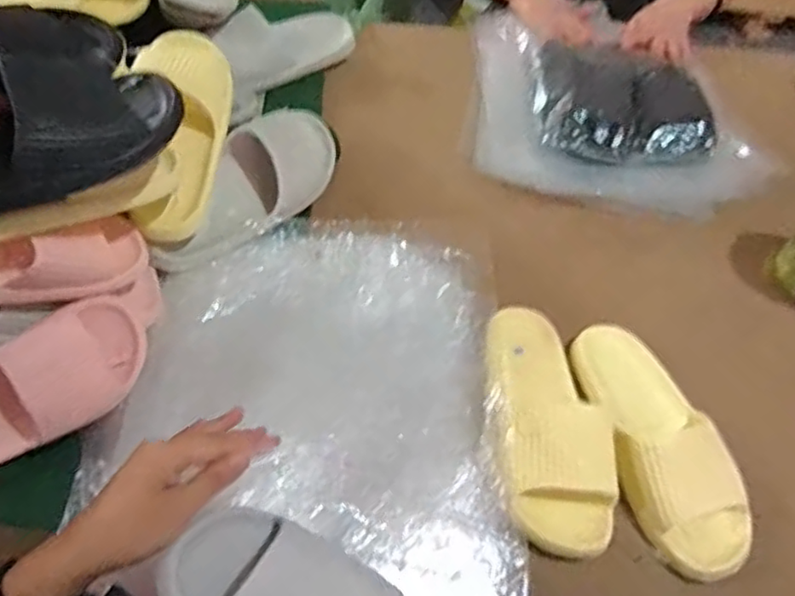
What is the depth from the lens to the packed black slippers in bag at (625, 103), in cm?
88.9
